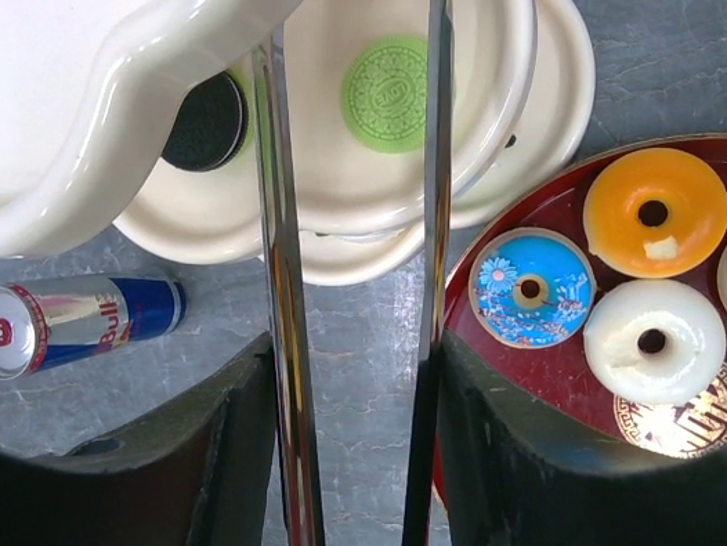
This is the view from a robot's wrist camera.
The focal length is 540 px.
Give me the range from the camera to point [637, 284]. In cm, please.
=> 28.8 centimetres
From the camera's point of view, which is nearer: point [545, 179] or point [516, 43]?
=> Point [516, 43]
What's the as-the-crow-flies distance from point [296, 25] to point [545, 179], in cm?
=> 16.6 centimetres
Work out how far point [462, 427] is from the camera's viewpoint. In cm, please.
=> 10.8 centimetres
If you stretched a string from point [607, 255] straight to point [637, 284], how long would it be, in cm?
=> 2.2 centimetres
